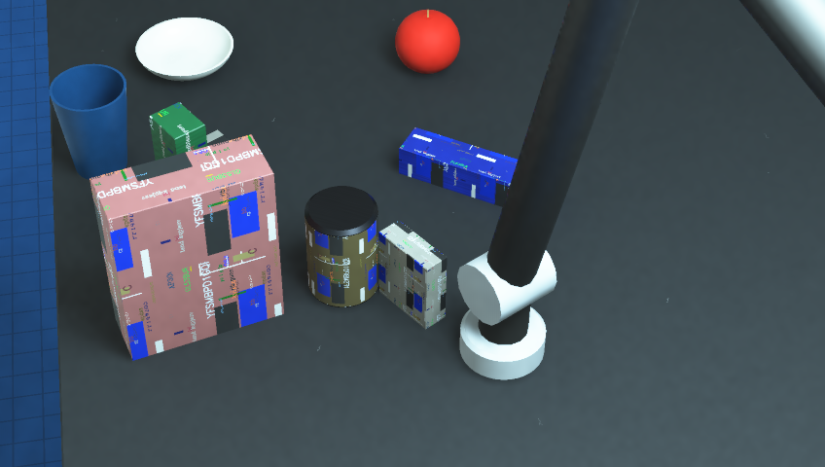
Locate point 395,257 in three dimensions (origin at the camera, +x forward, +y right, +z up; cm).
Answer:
(153.4, -1.7, -2.4)

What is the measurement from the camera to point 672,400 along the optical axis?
1492 millimetres

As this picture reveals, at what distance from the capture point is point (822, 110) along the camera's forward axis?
1819 mm

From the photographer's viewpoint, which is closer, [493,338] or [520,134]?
[493,338]

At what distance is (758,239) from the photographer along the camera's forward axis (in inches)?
65.24

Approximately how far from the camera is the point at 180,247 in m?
1.45

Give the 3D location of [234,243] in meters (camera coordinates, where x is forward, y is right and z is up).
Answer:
(1.476, -0.172, -0.010)

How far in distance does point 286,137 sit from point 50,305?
1139 millimetres

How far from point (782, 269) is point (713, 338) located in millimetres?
132

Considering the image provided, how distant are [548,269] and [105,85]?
57.1cm

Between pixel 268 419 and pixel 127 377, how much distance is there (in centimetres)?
15.1

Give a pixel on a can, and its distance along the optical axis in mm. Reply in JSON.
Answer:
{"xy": [342, 246], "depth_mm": 1513}

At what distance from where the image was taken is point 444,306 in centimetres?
155.8

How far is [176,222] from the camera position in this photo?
1.43m

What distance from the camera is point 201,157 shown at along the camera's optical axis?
4.767 feet

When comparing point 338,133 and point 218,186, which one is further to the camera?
point 338,133

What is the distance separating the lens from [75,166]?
1722 mm

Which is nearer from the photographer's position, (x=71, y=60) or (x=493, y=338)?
(x=493, y=338)
